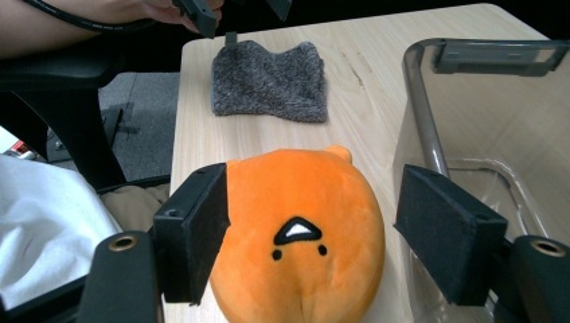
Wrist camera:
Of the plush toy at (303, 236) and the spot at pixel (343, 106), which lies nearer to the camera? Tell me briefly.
Closer: the plush toy at (303, 236)
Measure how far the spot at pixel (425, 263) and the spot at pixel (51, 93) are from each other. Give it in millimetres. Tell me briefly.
roughly 487 mm
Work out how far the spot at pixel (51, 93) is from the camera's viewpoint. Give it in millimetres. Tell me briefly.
393 mm.
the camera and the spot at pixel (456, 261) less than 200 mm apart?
Yes.
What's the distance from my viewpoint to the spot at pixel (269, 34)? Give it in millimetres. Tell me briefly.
It's about 524 mm away.
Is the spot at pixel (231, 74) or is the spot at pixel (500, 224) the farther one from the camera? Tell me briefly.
The more distant is the spot at pixel (231, 74).
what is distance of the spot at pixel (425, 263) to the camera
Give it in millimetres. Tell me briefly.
The camera is 86 mm from the spot at pixel (425, 263).
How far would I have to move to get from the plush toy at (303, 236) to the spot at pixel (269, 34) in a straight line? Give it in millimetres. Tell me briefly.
It comes to 453 mm.
